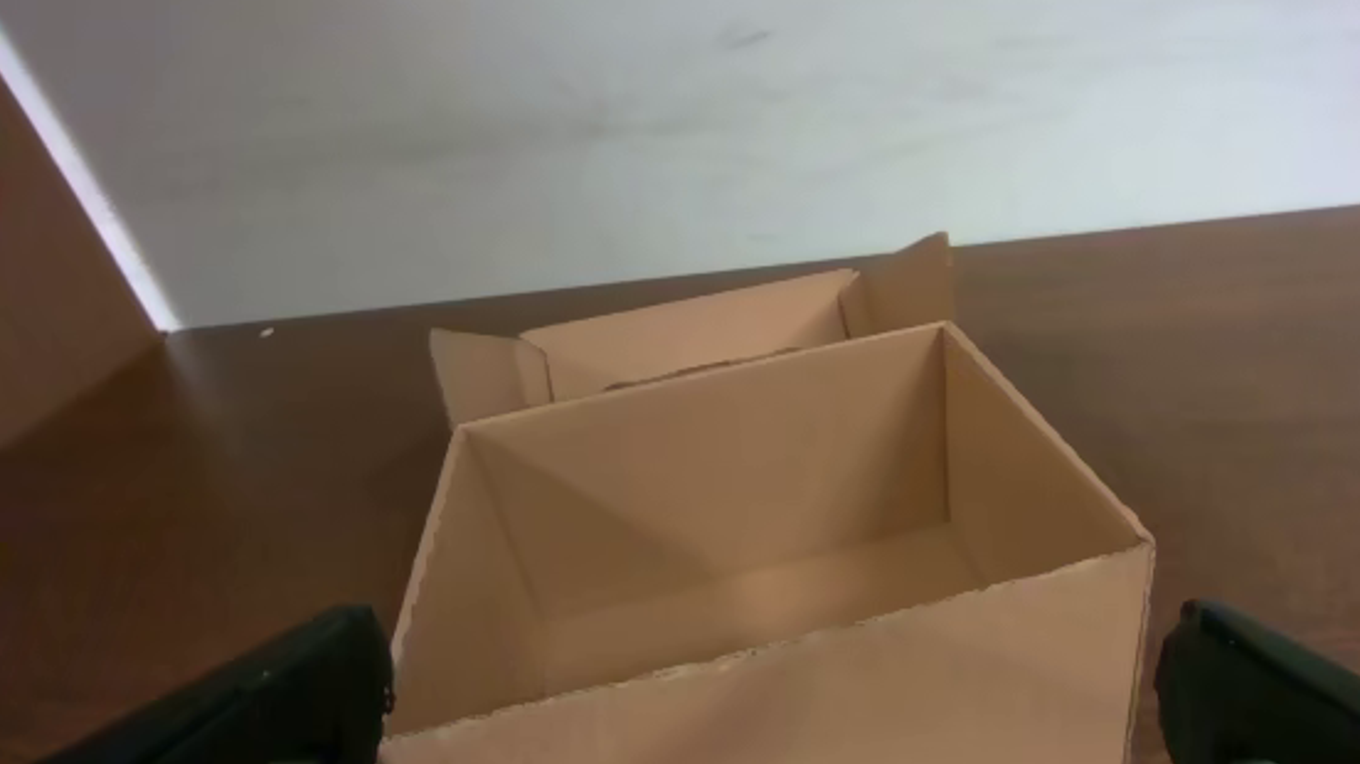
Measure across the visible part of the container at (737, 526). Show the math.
Actual size ≈ 19.8 cm
Edge pixels: (420, 561), (1149, 561)
Size in the image = 1149 - 420 = 729 px
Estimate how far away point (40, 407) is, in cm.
56.3
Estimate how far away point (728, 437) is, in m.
0.32
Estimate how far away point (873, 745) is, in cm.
21.1
